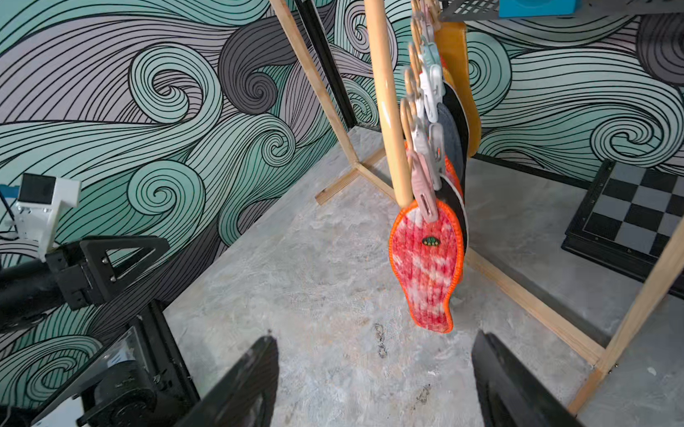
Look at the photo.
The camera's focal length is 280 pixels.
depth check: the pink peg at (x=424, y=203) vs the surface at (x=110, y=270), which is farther surface at (x=110, y=270)
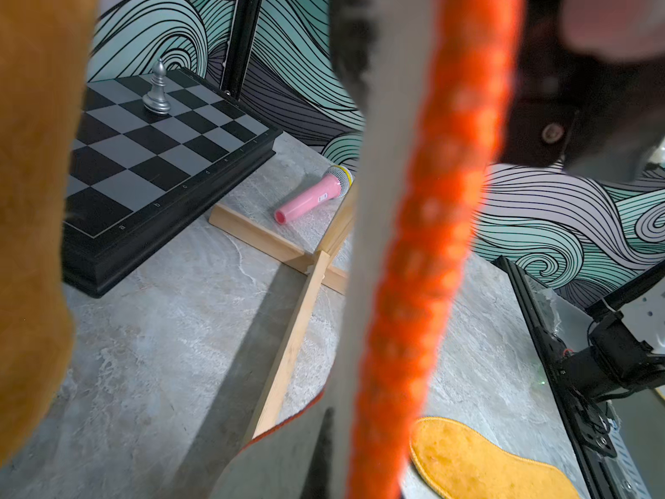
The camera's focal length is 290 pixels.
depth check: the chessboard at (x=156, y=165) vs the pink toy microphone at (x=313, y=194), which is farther pink toy microphone
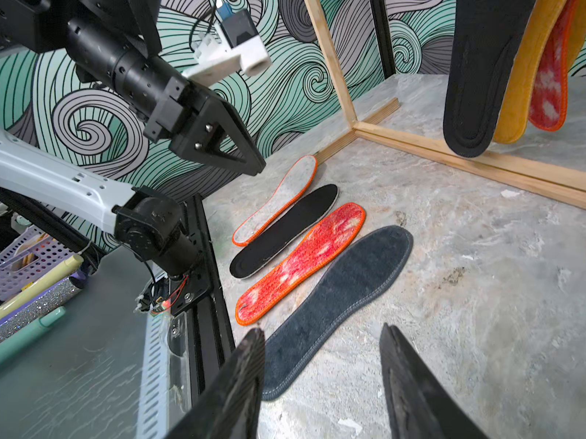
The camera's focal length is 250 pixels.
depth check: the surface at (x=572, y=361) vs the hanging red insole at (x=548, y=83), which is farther hanging red insole at (x=548, y=83)
